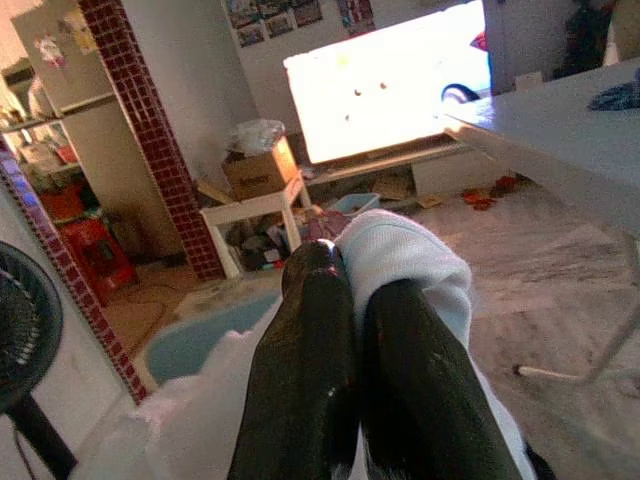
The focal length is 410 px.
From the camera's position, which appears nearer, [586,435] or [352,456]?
[352,456]

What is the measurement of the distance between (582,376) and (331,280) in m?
1.13

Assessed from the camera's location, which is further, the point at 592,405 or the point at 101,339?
the point at 101,339

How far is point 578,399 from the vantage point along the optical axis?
3.155ft

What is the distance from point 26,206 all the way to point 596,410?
157.4cm

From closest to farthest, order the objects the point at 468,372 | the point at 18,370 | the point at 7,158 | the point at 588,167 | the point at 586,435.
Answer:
the point at 468,372 → the point at 588,167 → the point at 18,370 → the point at 586,435 → the point at 7,158

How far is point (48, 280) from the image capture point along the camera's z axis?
1.981 feet

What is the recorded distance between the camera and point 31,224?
1.17 meters

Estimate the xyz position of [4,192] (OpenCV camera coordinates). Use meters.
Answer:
(-0.887, -0.130, 1.119)

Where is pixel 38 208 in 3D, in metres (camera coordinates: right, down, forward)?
(-0.843, -0.091, 1.190)

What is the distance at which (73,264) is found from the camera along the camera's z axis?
1.26 metres

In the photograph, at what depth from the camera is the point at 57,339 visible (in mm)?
603

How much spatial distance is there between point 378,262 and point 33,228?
1391mm

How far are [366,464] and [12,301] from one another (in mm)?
675

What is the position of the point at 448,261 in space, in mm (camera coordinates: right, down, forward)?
(25, 4, 81)

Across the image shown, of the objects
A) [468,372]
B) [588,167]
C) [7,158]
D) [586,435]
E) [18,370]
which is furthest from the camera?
[7,158]

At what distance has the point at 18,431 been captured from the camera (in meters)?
0.70

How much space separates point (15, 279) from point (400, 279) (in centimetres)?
67.4

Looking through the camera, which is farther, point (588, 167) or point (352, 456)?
point (588, 167)

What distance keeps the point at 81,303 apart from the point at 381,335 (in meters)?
1.42

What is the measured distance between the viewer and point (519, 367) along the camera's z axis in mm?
1068

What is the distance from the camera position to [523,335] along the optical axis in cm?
120.0

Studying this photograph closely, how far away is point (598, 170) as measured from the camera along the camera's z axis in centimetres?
34.7
